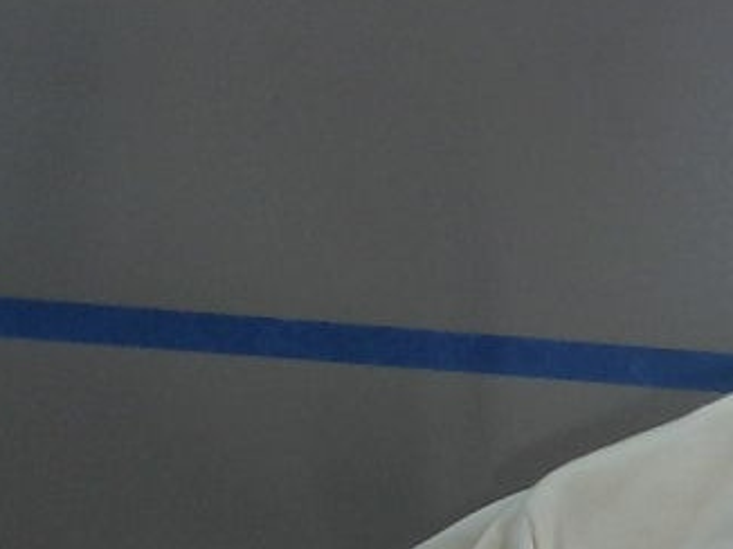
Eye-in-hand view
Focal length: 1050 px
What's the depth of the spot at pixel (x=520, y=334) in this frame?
I'd estimate 0.259 meters.
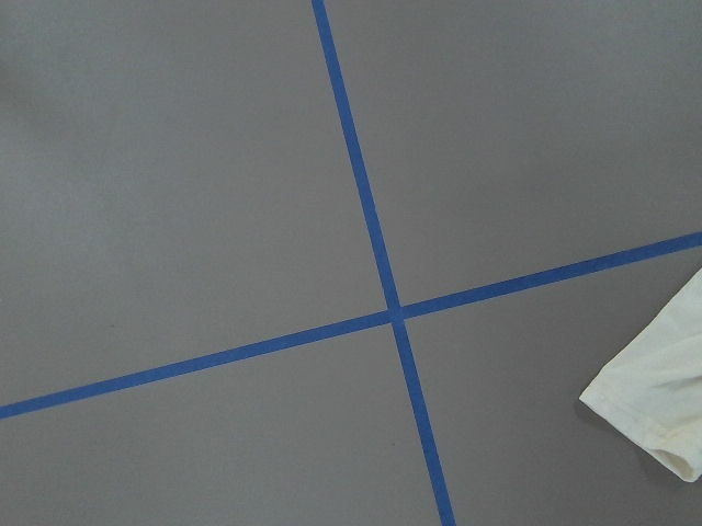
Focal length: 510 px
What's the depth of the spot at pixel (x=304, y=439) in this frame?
I'd estimate 0.393 meters.
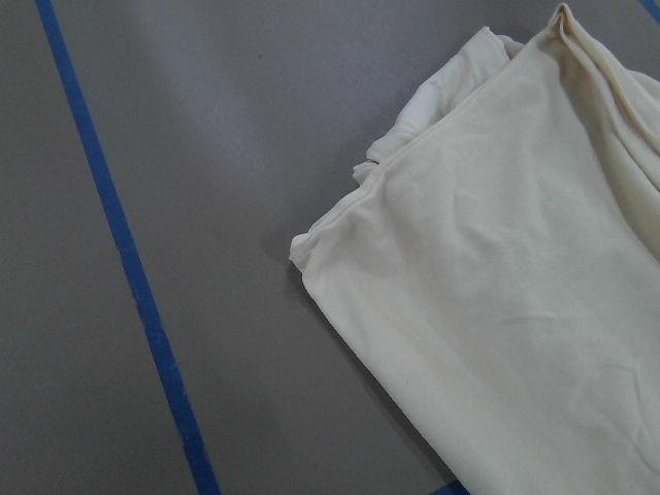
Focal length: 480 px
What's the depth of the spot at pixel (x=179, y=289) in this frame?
I'd estimate 0.268 meters.
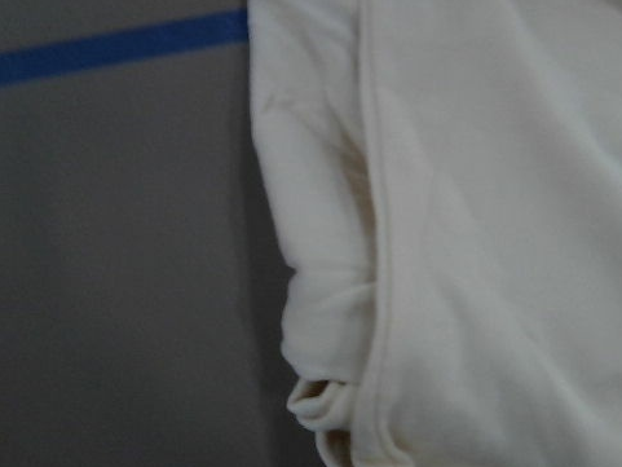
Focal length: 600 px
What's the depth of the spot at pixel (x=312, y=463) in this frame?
I'd estimate 0.168 meters.
